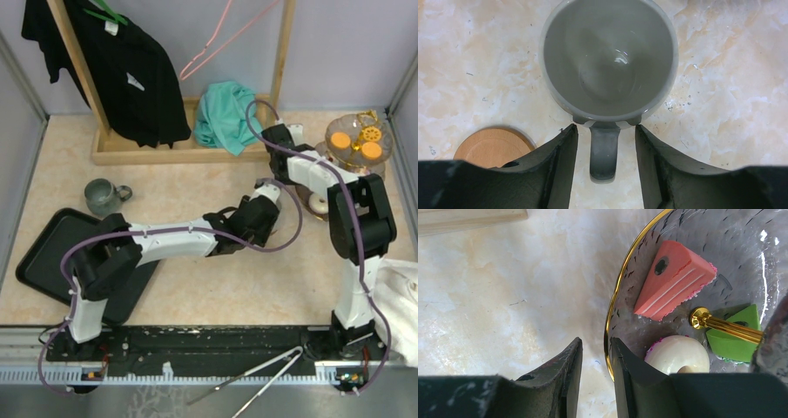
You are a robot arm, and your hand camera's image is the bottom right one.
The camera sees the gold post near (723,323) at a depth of 7.0 in.
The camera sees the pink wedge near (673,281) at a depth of 6.1 in.
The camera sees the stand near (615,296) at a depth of 6.9 in.
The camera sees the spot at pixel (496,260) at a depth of 5.8 in.
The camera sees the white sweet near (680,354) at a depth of 6.9 in.
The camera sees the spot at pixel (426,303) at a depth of 5.6 in.
